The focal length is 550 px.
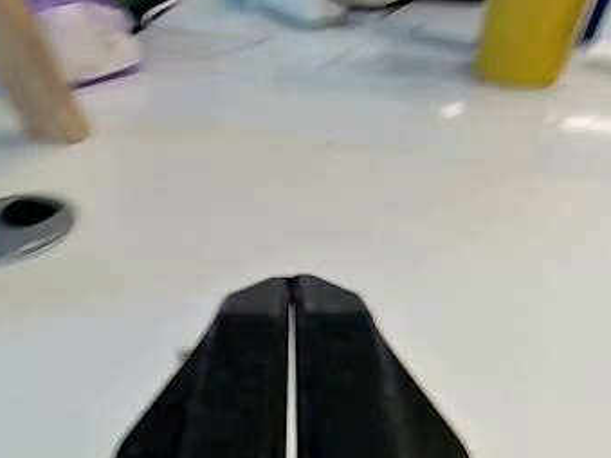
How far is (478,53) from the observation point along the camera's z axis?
0.461m

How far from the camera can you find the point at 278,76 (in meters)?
0.466

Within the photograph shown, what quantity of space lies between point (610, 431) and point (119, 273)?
0.203 m

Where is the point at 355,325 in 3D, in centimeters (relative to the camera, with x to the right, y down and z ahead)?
(0.7, 1.4, 7.7)

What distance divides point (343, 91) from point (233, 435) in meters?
0.404

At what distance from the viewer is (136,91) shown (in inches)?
17.08

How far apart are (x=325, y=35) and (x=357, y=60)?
7.8 cm

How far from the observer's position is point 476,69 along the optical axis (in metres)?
0.470

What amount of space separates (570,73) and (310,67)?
8.39 inches

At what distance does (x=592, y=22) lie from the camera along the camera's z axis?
432 mm

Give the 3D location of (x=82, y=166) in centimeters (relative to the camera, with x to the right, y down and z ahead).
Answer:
(-13.6, -3.8, 33.0)

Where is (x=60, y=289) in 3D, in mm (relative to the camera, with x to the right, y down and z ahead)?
(-109, 27, 236)

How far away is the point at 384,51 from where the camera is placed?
523mm

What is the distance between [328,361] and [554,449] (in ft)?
0.475

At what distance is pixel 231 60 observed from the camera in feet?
1.624

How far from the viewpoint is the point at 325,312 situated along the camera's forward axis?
80 mm

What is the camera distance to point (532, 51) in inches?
16.95
